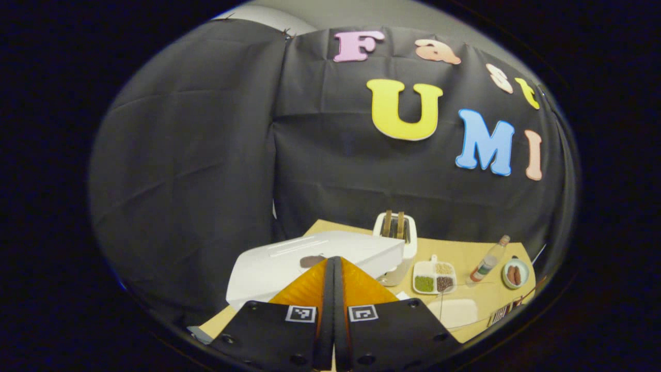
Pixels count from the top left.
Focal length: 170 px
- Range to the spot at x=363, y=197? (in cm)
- 79.7cm.
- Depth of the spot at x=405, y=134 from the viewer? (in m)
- 0.634m.
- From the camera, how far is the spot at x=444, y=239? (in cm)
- 70.3cm.
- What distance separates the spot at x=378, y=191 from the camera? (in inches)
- 30.0in.
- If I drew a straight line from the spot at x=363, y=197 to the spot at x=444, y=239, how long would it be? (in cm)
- 54.0cm.
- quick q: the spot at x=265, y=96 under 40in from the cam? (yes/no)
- Yes.
